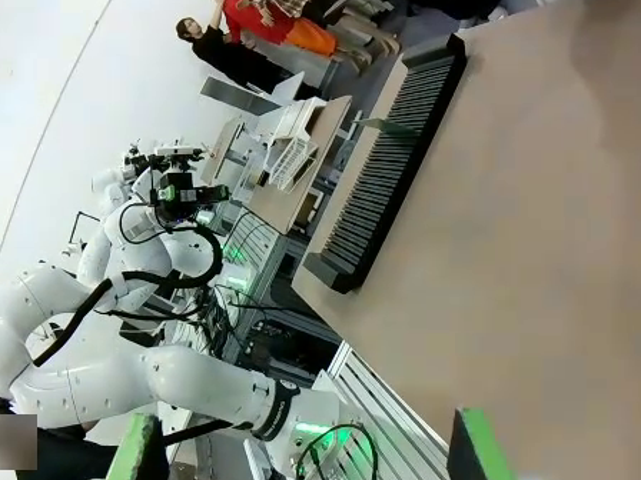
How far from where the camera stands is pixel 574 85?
1.812 ft

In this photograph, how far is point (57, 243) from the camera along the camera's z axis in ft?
15.65

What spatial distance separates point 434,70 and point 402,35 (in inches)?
137.18

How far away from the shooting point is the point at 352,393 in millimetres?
1023

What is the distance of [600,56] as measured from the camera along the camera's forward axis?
0.52 metres

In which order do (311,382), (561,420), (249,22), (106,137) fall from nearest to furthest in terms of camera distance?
(561,420)
(311,382)
(249,22)
(106,137)

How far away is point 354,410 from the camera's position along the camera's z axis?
3.208 ft

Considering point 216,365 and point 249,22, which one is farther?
point 249,22

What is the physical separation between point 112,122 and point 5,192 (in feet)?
4.31

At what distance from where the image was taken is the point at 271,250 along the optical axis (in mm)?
2042

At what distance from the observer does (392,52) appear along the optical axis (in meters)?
4.14

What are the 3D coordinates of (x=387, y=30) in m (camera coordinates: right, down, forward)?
(0.612, -1.889, 4.359)

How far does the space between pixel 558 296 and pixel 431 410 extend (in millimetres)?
198

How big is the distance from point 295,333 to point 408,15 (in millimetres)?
2960

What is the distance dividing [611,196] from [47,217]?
519.3 cm

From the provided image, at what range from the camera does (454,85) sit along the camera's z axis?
0.83m

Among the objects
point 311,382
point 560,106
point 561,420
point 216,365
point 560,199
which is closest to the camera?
point 561,420

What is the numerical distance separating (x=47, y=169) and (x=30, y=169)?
180mm

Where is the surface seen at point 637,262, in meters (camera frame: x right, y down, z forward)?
(0.276, 0.015, 0.389)

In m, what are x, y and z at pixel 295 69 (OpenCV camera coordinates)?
(-0.244, -1.773, 5.131)

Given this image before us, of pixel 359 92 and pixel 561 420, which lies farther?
pixel 359 92

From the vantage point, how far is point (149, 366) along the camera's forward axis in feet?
2.88

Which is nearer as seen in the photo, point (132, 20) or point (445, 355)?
point (445, 355)
